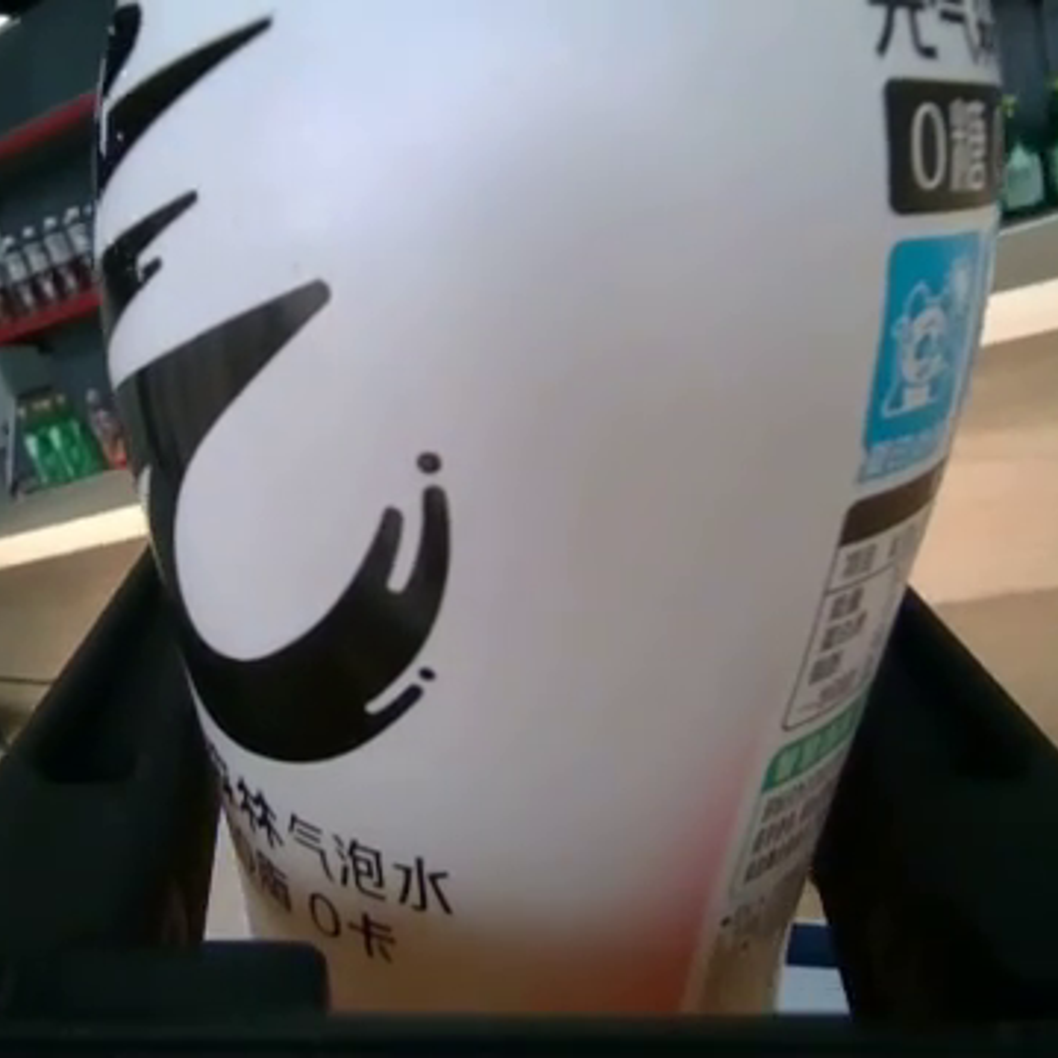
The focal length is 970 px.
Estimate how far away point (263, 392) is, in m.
0.063
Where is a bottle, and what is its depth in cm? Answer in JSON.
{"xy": [518, 504], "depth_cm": 6.1}
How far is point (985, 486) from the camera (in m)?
0.470
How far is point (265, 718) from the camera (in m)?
0.075
